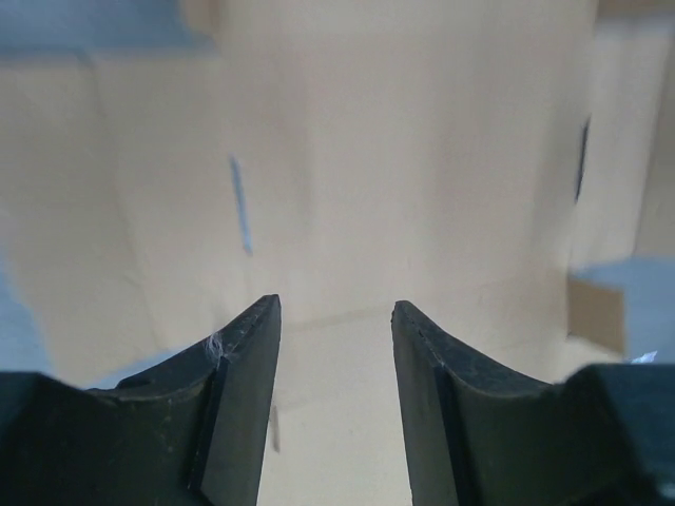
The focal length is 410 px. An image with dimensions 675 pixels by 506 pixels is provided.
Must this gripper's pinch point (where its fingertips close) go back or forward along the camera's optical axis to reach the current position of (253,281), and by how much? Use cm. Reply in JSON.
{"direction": "forward", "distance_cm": 12.9}

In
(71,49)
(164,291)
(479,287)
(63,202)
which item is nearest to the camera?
(71,49)

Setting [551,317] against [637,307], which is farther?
[637,307]

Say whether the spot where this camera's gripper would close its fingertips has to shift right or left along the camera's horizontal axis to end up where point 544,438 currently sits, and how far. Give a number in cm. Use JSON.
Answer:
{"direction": "right", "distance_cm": 2.5}

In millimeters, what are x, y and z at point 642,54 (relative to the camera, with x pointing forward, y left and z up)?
(303, -226, 149)

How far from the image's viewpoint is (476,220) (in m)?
0.31

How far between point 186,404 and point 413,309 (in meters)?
0.08

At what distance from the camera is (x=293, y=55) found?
242 millimetres

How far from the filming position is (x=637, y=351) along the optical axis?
1.318 ft

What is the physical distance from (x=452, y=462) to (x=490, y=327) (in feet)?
0.97

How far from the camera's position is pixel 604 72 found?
299mm

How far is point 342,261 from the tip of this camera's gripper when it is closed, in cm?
14.2

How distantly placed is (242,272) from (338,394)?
12.7cm

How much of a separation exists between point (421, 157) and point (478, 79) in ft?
0.21

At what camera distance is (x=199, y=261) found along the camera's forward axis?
265 mm

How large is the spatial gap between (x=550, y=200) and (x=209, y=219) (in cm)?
25.5

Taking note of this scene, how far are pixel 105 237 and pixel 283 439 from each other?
0.649 feet

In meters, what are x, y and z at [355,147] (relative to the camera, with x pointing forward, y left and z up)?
(0.268, -0.012, 0.070)

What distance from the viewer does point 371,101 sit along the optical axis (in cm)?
26.2

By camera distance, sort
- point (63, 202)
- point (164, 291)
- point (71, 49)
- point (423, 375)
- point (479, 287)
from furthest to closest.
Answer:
point (479, 287) > point (164, 291) > point (63, 202) > point (71, 49) > point (423, 375)

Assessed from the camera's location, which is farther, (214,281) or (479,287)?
(479,287)

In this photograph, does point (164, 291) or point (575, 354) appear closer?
point (164, 291)

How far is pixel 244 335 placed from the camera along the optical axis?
104mm

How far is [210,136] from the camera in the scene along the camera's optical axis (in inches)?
9.61

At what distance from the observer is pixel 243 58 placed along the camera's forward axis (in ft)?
0.77

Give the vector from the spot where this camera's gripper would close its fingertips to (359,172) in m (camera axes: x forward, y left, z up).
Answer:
(0.125, -0.016, 0.072)

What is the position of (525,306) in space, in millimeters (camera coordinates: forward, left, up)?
(346, -158, -43)
